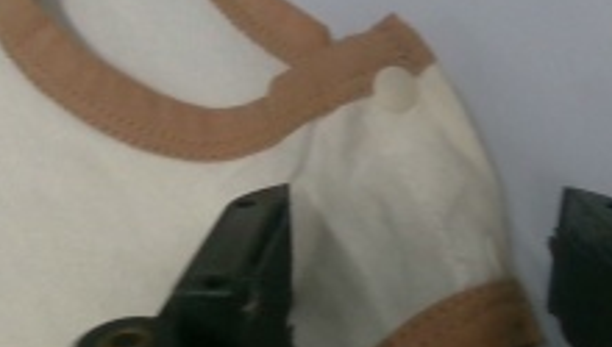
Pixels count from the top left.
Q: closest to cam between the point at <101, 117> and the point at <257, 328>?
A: the point at <257, 328>
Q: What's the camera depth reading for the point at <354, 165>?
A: roughly 0.101 m
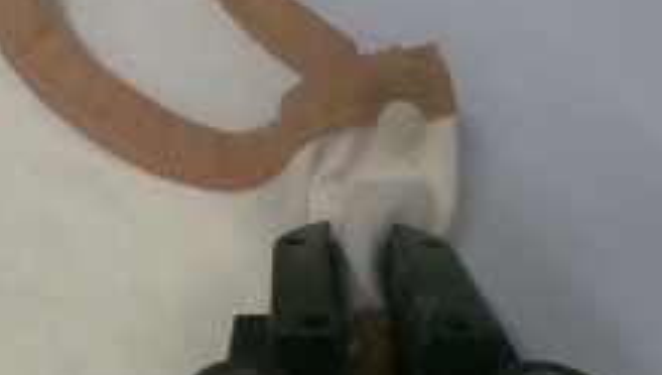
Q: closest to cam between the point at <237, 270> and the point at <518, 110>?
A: the point at <237, 270>
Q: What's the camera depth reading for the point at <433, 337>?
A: roughly 0.072 m
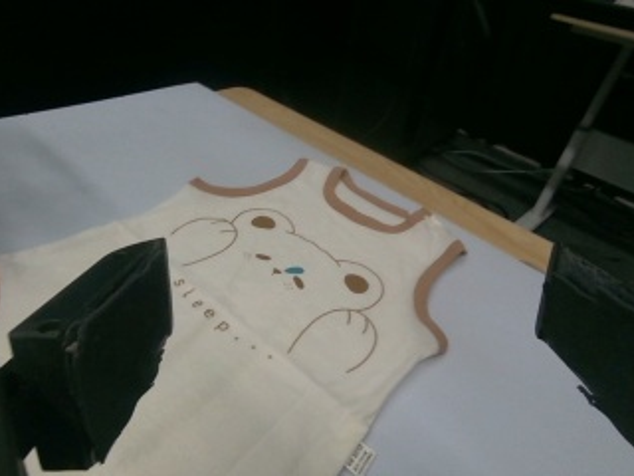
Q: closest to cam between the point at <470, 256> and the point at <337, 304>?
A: the point at <337, 304>
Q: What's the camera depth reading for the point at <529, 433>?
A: roughly 0.277 m
